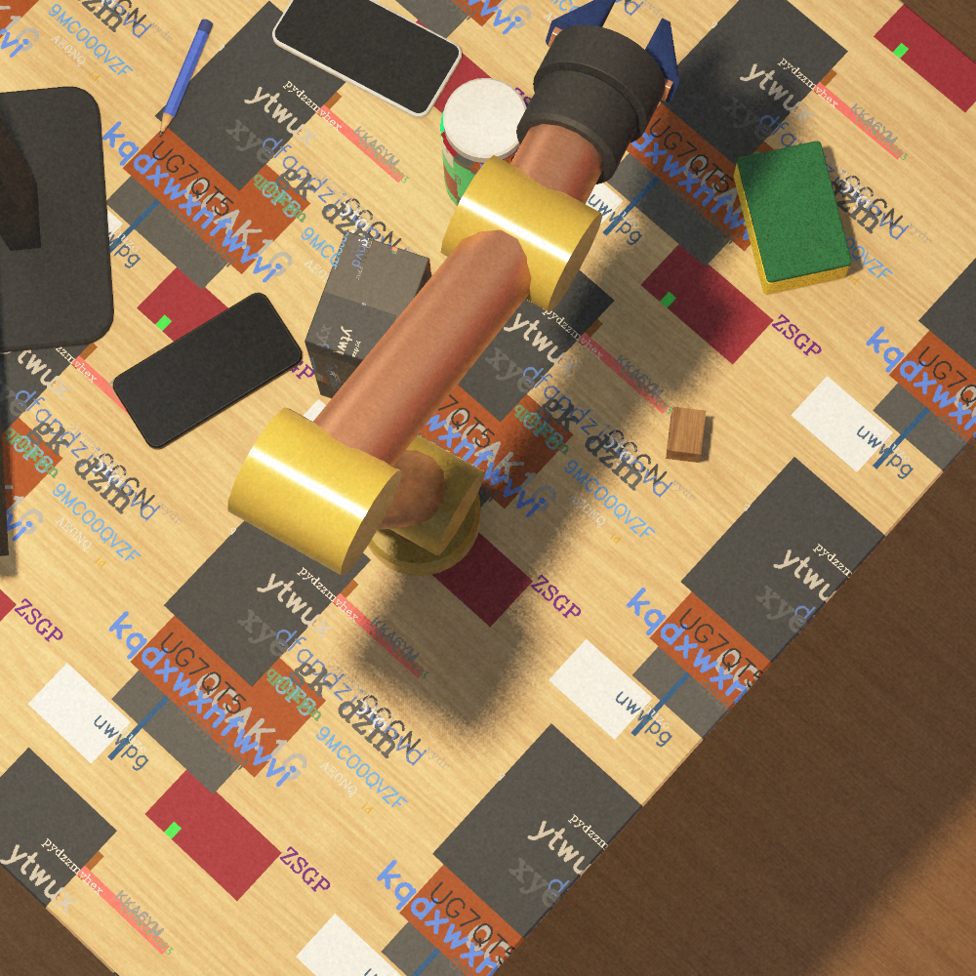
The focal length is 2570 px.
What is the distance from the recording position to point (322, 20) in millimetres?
2130

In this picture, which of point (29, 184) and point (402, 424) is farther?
point (29, 184)

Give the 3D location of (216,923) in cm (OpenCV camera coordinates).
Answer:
(-20.9, 33.6, 198.3)

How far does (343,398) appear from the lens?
1574 millimetres

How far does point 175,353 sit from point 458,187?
0.264 meters

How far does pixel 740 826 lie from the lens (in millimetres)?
2910

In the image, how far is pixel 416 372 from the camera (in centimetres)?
158.5

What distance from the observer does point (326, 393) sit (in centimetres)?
205.8

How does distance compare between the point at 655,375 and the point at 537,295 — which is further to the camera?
the point at 655,375

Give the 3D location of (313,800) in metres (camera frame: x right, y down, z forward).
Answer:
(-0.135, 0.243, 2.002)

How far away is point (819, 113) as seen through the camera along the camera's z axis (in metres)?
2.117

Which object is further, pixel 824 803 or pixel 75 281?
pixel 824 803

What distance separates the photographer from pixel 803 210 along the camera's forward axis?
2058 millimetres

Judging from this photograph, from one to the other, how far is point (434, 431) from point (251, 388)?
15.1 cm

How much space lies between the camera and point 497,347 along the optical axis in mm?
2078

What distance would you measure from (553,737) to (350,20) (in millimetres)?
617

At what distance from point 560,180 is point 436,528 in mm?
344
